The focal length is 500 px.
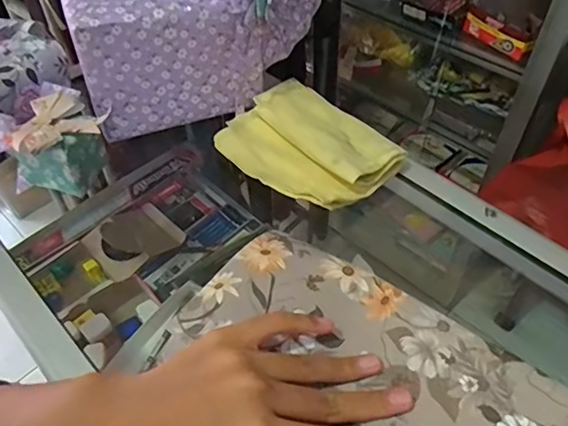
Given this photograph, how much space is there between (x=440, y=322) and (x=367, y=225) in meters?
1.297

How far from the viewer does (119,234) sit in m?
0.679

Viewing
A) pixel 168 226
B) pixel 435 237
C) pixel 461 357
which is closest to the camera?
pixel 461 357

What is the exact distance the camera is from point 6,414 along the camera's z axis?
265mm

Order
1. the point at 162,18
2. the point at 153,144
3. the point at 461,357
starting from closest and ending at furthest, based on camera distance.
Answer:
1. the point at 461,357
2. the point at 162,18
3. the point at 153,144

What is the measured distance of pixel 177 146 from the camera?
81.0 cm

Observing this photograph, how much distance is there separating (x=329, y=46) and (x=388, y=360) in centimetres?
94.9

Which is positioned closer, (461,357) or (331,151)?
(461,357)

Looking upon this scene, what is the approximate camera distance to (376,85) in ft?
5.091

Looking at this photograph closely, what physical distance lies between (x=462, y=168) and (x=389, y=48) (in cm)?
39.8

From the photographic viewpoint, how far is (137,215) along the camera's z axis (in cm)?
72.3

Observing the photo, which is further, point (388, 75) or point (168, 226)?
point (388, 75)

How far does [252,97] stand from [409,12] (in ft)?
2.368

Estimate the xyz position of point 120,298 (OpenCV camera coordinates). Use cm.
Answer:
(-20.6, 10.7, 63.1)

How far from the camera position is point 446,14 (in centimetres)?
107.7

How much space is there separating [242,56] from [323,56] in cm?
66.1

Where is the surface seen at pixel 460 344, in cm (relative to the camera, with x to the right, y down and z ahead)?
(10.0, 7.5, 28.5)

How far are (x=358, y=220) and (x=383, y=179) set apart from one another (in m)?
1.117

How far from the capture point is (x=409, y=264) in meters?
1.507

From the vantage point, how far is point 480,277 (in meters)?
1.577

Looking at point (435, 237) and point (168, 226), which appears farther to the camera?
point (435, 237)

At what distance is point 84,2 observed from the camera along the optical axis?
1.505ft

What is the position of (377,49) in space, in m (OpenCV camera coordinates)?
(0.271, -0.470, 1.443)
